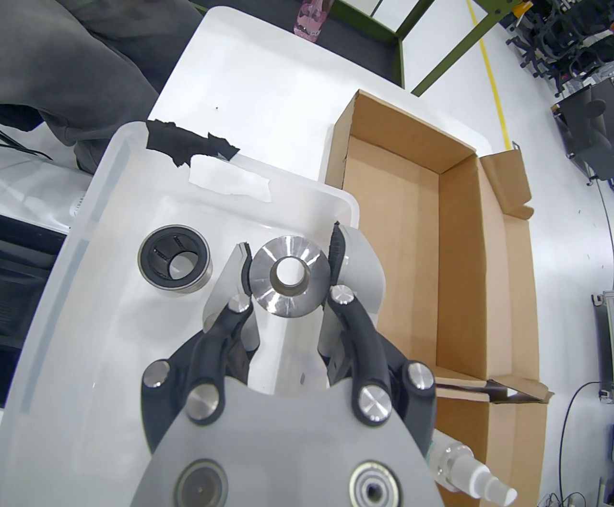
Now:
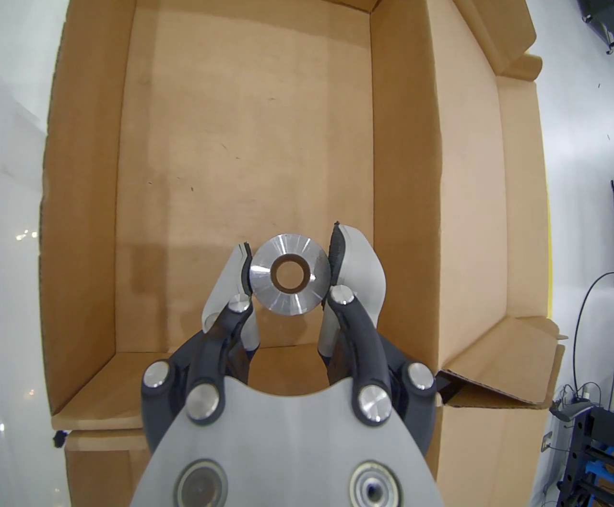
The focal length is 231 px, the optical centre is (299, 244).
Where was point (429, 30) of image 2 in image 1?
[480, 200]
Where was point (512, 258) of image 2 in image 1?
[515, 334]
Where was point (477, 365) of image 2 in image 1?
[505, 385]
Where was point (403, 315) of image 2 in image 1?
[460, 350]
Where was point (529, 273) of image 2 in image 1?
[526, 347]
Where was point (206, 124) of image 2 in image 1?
[359, 220]
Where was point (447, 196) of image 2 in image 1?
[488, 284]
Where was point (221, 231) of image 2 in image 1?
hidden
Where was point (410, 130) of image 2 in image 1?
[466, 245]
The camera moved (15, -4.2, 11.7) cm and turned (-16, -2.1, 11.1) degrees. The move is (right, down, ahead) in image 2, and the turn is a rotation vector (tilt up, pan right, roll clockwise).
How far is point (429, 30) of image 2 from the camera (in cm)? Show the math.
Match in image 1: (480, 200)
Lens distortion: too large to triangulate
Depth ~ 14.9 cm
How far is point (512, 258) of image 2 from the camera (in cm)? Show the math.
Match in image 1: (515, 334)
Lens distortion: too large to triangulate
Depth ~ 27.0 cm
